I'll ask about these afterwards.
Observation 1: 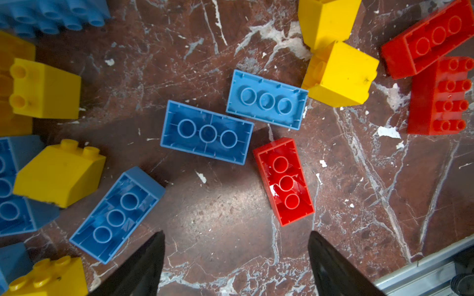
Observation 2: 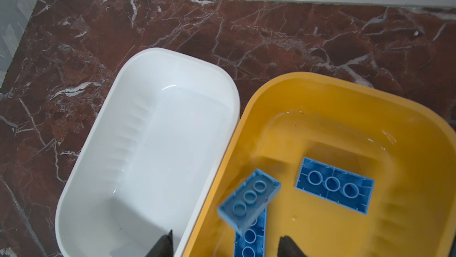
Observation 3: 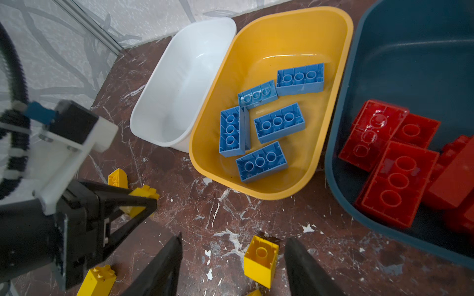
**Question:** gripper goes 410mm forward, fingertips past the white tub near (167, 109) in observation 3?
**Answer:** yep

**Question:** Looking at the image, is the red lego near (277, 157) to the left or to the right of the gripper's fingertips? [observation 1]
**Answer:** right

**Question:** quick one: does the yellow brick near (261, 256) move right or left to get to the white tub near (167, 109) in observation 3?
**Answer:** left

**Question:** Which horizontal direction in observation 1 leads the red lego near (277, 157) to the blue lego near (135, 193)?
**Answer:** left

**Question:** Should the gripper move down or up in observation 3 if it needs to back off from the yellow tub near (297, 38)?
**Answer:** down

